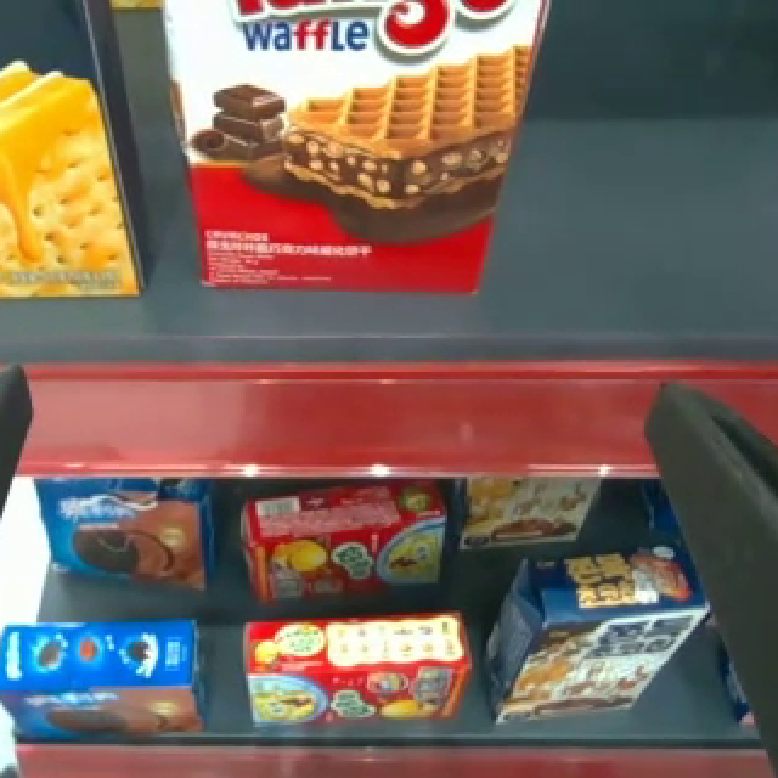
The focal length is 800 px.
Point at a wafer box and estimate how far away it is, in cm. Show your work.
Location: (348, 98)
Edge pixels: (185, 145), (514, 145)
Size in the image = 514 - 185 = 329 px
Physical size: about 8.9 cm
Depth = focal length * physical size / size in the image = 800 * 8.9 / 329 = 21.6 cm
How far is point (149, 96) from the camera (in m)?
0.276
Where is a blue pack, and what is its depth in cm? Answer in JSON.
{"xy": [88, 679], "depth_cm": 47.6}
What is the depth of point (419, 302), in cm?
24.6
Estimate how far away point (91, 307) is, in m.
0.250
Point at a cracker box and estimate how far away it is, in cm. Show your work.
Location: (363, 667)
Edge pixels: (249, 675), (470, 664)
Size in the image = sqrt((470 - 249)^2 + (675 - 664)^2) = 221 px
Physical size: about 13.3 cm
Depth = focal length * physical size / size in the image = 800 * 13.3 / 221 = 48.1 cm
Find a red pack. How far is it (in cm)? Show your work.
Location: (348, 538)
Edge pixels: (245, 548), (444, 532)
Size in the image = sqrt((444 - 245)^2 + (548 - 532)^2) = 200 px
Physical size: about 13.6 cm
Depth = focal length * physical size / size in the image = 800 * 13.6 / 200 = 54.4 cm
